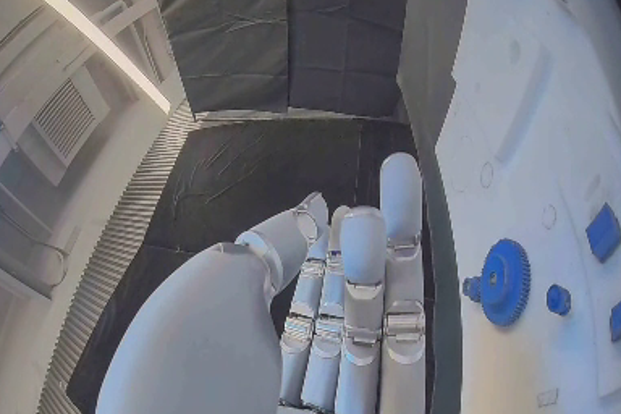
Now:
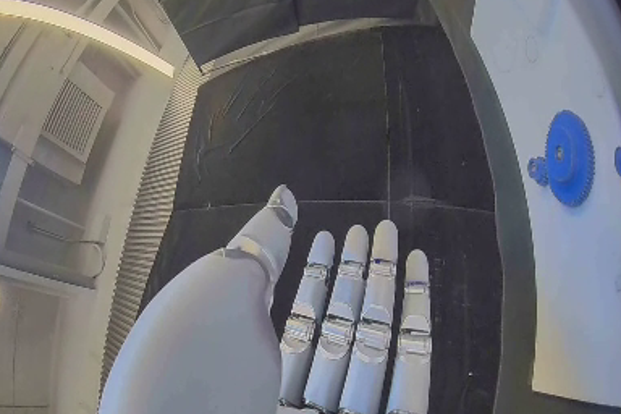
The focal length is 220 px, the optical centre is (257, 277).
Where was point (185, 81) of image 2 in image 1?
[177, 122]
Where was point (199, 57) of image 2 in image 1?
[195, 104]
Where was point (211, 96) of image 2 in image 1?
[199, 144]
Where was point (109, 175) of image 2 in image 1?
[87, 188]
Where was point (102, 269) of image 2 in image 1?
[61, 280]
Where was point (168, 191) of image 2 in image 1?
[142, 223]
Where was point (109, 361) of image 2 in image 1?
[52, 378]
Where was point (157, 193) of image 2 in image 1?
[130, 221]
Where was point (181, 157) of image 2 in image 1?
[159, 195]
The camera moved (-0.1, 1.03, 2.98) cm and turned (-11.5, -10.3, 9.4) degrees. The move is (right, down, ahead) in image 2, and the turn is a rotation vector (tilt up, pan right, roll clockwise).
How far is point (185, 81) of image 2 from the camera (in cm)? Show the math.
Same point in image 1: (177, 122)
Lens distortion: too large to triangulate
Depth by eye ≈ 139.5 cm
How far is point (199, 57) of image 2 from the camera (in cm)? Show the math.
Same point in image 1: (195, 104)
Lens distortion: too large to triangulate
Depth by eye ≈ 109.1 cm
